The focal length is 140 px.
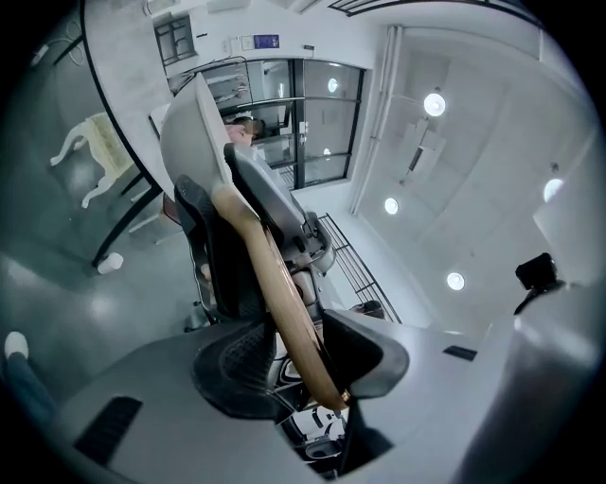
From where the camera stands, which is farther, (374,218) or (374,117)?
(374,218)

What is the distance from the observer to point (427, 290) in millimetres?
2739

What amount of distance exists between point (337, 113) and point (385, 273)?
4119 mm

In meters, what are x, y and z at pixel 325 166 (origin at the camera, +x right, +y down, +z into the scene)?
(0.657, -2.042, 3.586)

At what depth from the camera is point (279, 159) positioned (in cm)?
314.2

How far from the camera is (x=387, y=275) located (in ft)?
11.098

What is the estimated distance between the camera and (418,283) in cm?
299.7

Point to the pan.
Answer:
[194, 131]

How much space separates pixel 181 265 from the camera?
1186mm

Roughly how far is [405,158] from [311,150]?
2144mm

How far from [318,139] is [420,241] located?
338.3cm

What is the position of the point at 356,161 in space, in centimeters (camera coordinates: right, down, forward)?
(138.3, -202.3, 316.3)

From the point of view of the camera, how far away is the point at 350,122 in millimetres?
2776

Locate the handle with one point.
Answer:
(276, 283)

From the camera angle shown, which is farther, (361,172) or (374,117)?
(361,172)

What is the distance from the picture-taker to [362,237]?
4.054 metres

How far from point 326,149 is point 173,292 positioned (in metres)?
4.011

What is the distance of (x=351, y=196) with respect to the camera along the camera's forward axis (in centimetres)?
417.6

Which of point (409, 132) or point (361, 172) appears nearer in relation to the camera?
point (409, 132)
